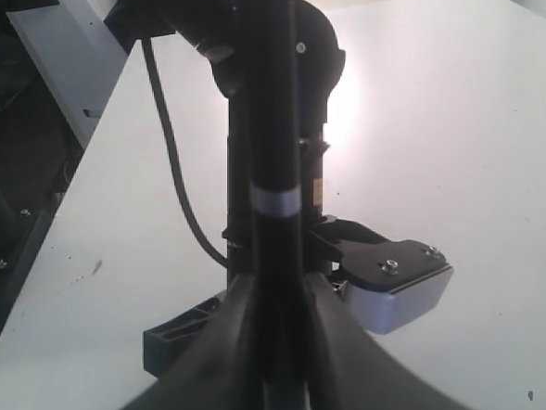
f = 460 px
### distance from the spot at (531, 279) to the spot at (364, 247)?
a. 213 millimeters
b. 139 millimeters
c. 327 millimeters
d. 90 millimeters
a

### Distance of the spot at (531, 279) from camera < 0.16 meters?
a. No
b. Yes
a

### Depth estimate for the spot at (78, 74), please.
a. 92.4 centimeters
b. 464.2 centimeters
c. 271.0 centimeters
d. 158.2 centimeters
d

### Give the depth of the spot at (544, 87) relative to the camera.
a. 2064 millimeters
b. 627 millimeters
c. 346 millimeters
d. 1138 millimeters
b

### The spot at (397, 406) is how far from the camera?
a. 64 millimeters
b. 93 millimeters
a

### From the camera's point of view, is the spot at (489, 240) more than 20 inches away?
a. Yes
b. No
b

